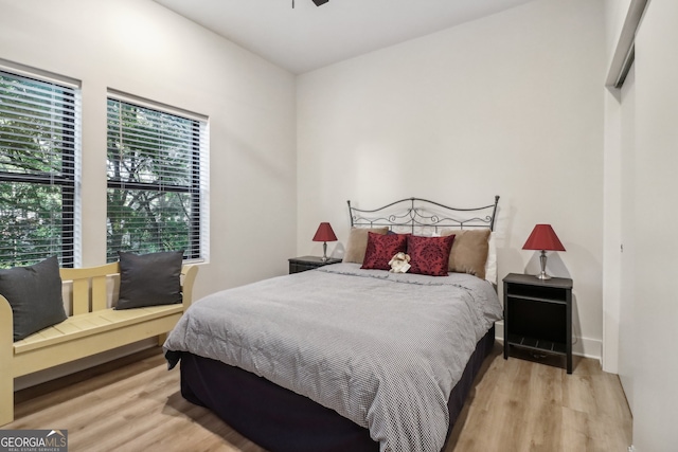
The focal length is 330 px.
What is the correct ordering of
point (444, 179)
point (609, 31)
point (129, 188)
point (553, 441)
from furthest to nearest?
point (444, 179) → point (129, 188) → point (609, 31) → point (553, 441)

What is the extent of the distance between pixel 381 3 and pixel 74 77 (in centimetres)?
256

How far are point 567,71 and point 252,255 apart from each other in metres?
3.53

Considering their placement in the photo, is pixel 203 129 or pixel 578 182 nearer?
pixel 578 182

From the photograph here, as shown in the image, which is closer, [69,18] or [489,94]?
[69,18]

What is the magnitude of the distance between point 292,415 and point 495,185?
8.54 ft

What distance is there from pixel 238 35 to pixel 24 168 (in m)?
2.29

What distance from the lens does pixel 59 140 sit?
2.45 m

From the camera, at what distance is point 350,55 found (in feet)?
12.9

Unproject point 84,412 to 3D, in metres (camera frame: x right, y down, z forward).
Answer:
(-1.53, 1.12, 1.99)

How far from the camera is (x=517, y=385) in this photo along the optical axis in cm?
226

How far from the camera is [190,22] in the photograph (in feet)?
10.5

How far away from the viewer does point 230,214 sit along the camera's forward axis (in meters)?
3.63

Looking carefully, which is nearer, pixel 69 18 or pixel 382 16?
pixel 69 18

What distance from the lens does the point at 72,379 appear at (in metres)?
2.42

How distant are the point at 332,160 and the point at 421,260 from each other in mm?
1922

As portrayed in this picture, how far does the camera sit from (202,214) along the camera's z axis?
135 inches

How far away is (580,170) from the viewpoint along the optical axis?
2.72 metres

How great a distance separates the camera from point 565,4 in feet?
9.08

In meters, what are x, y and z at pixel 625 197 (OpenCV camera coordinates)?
(1.90, -0.19, 2.20)

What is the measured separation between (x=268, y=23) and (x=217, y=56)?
64 cm

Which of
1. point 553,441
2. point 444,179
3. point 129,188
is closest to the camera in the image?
point 553,441

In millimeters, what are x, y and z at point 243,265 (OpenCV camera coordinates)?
(-1093, 447, 3771)
